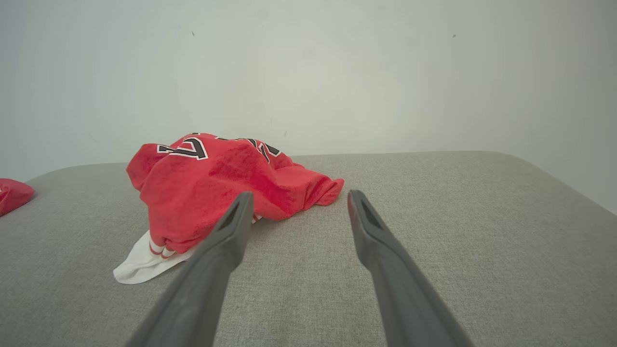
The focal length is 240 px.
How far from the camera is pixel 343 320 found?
180 mm

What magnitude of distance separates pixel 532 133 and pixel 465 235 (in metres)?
0.521

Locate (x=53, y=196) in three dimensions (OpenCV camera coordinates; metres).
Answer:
(-0.433, 0.006, 0.372)

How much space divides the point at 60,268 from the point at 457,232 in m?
0.426

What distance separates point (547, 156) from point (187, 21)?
927 mm

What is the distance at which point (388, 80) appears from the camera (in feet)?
1.749

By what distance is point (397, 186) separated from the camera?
12.99 inches

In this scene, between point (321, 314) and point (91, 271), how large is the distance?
239 millimetres

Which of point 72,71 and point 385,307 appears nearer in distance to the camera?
point 385,307

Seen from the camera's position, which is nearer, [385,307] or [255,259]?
[385,307]

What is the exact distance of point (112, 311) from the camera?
196mm

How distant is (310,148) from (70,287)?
0.518 metres

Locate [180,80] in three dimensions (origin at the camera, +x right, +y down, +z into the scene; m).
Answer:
(-0.325, -0.280, 0.575)

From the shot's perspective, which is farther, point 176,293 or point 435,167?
point 435,167

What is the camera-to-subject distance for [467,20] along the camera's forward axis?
0.463 metres

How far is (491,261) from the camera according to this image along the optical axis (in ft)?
0.699

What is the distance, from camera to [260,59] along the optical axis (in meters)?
0.537

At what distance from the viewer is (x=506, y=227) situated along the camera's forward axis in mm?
249

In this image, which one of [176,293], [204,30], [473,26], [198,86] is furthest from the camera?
[198,86]

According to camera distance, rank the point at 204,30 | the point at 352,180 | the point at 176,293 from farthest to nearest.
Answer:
the point at 204,30 > the point at 352,180 > the point at 176,293

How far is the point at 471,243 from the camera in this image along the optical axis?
23.3cm

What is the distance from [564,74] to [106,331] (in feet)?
2.860

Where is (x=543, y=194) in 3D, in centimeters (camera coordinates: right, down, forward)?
(31.5, 0.3, 30.5)
